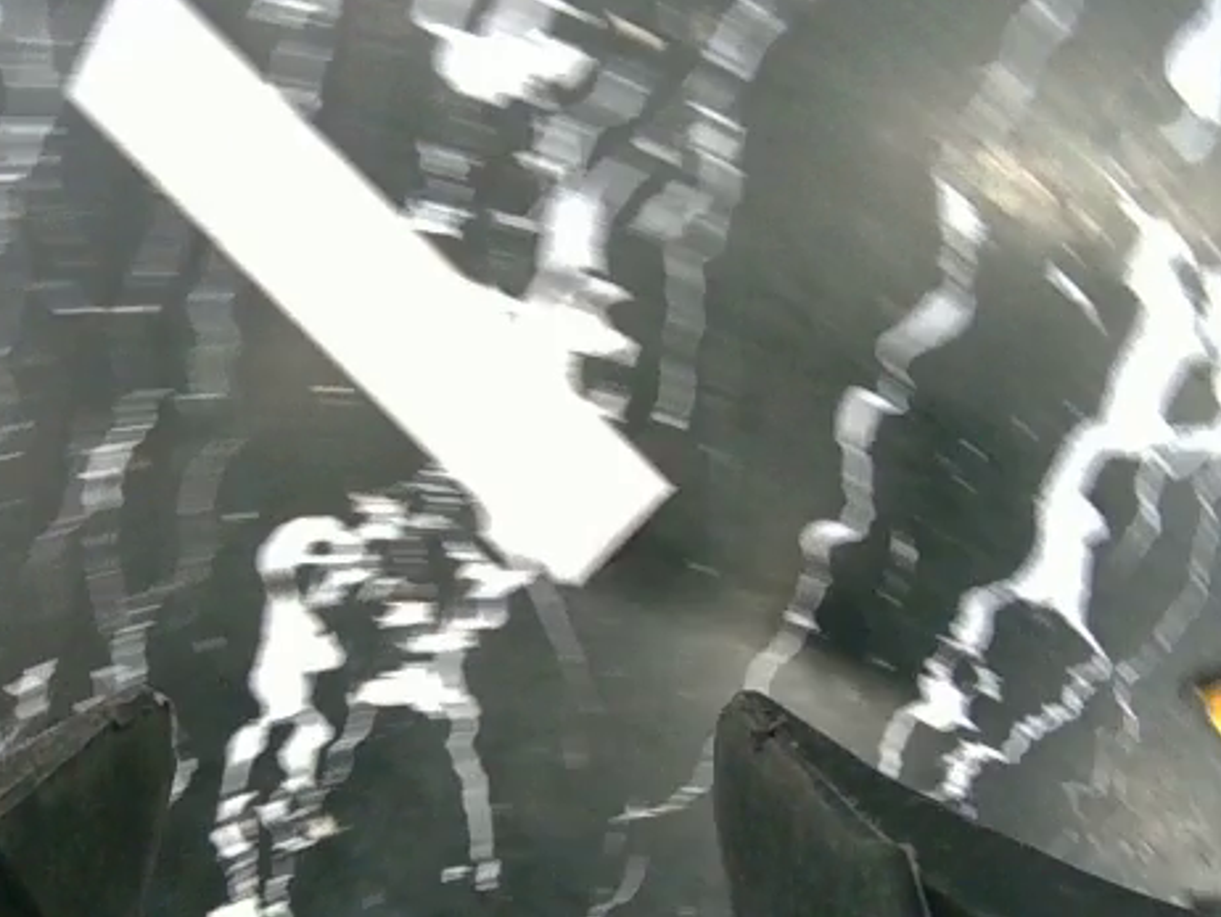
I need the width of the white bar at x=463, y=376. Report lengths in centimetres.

3.2 cm

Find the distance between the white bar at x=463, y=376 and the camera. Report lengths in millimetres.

230 mm

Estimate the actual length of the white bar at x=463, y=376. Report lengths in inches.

6.3 in

